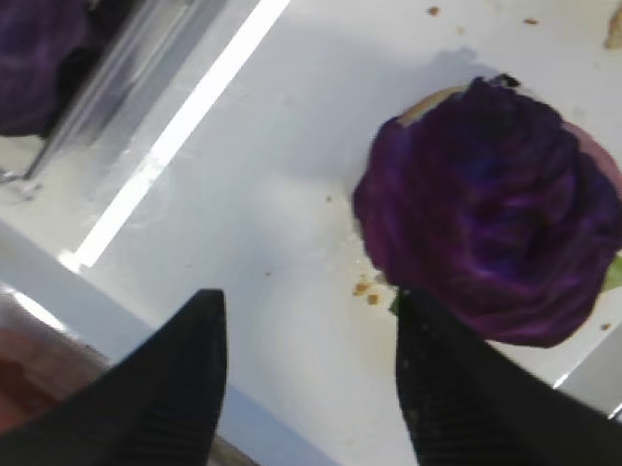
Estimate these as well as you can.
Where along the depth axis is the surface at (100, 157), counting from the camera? Roughly 21.9cm.
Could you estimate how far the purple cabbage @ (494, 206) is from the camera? Approximately 17.5cm.
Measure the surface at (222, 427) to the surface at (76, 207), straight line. It's about 11.1cm.
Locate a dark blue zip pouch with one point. This photo doesn't show any dark blue zip pouch.
